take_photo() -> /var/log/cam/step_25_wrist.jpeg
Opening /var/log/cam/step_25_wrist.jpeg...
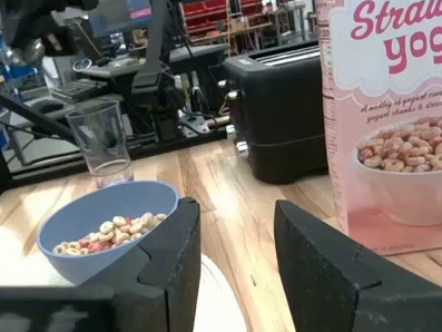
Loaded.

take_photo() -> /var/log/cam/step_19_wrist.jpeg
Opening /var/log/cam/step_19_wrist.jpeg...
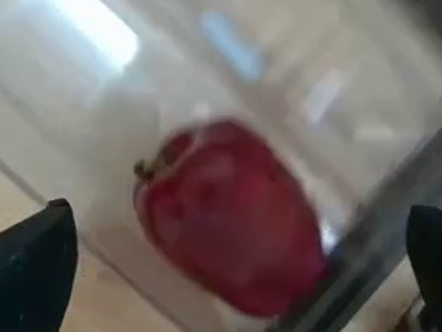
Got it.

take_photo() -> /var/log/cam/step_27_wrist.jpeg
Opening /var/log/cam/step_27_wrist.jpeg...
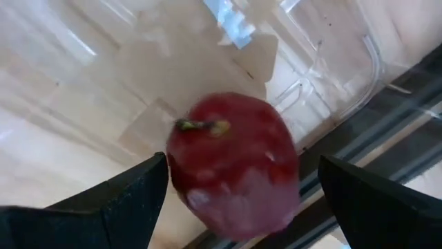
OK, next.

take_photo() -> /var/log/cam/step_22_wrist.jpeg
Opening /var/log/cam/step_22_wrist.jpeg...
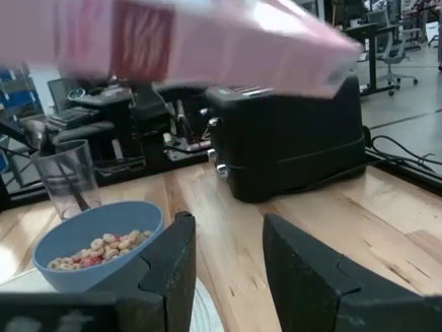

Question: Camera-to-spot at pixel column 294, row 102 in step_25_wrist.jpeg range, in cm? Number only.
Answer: 47.0

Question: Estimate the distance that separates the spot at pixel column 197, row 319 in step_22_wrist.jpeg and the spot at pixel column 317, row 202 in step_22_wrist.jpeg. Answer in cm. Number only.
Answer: 25.3

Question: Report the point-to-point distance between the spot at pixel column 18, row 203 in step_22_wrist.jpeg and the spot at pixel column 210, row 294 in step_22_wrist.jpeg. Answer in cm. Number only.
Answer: 58.4

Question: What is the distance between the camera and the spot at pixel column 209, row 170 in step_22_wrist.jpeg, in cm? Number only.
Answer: 69.3

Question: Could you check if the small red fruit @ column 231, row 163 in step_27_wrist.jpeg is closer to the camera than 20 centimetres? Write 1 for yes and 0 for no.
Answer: 1

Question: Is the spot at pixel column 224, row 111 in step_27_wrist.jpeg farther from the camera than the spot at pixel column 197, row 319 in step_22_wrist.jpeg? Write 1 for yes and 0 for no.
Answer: 0

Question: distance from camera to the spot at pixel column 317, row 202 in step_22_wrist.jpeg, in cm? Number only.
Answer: 48.7

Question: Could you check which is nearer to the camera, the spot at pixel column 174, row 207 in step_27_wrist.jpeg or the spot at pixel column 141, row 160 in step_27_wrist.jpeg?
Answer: spot at pixel column 141, row 160 in step_27_wrist.jpeg

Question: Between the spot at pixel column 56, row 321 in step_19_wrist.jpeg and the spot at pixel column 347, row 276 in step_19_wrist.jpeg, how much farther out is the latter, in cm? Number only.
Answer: 17.2

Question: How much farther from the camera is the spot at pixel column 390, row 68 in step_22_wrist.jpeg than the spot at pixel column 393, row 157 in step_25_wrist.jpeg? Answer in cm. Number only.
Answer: 380.4

